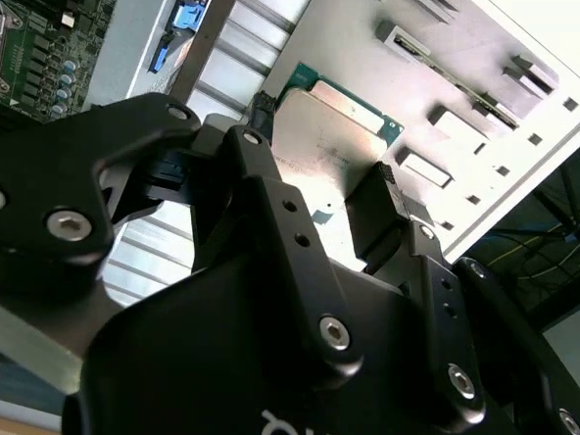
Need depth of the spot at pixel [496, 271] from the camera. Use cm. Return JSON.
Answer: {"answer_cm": 154.8}
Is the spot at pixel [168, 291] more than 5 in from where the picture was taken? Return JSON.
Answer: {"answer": false}
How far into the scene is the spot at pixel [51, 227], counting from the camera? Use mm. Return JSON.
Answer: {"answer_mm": 62}
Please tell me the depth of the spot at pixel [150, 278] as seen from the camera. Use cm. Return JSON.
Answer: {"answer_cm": 46.4}
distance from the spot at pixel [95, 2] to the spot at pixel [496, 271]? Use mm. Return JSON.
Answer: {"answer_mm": 1640}
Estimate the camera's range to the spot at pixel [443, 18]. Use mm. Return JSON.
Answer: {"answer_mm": 284}
